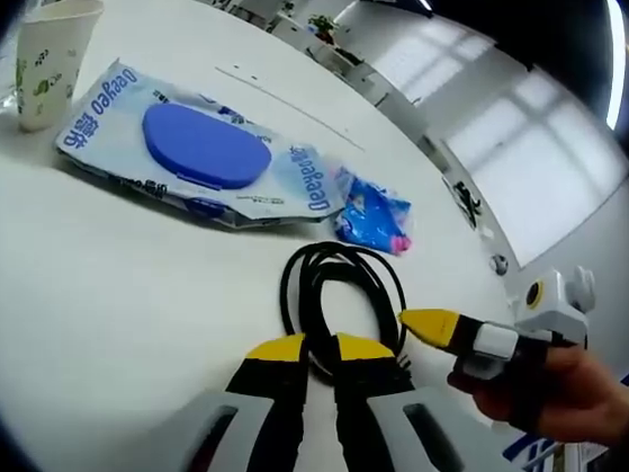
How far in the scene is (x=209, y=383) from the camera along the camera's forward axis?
0.089 meters

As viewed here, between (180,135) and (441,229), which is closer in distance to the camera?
(180,135)

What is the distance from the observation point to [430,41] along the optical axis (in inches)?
104.35

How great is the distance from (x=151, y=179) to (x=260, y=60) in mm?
392

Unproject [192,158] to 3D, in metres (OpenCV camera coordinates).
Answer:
(-0.078, -0.049, 0.132)

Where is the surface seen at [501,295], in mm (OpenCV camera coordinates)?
(895, 294, 860)

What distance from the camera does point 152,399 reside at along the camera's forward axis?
0.066 m

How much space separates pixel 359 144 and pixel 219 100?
28.2 centimetres

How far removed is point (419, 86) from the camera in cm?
279.1

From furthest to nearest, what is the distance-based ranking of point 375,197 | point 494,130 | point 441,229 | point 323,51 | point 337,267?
point 323,51 → point 494,130 → point 441,229 → point 375,197 → point 337,267

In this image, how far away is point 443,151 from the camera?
7.956ft

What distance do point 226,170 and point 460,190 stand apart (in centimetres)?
173.8

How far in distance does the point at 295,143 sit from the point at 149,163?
0.152m

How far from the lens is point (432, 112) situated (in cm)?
259.7

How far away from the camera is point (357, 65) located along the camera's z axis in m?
2.649

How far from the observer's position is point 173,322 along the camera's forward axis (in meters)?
0.094

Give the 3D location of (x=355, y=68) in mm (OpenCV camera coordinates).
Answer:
(543, -2304, 2657)

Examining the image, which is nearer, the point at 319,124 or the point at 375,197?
the point at 375,197

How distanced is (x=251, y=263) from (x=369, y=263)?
12.4 cm

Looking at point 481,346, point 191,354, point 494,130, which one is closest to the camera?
point 191,354

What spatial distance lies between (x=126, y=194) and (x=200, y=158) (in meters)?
0.054

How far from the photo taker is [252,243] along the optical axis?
15.0 cm

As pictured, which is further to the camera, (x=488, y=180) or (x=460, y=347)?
(x=488, y=180)
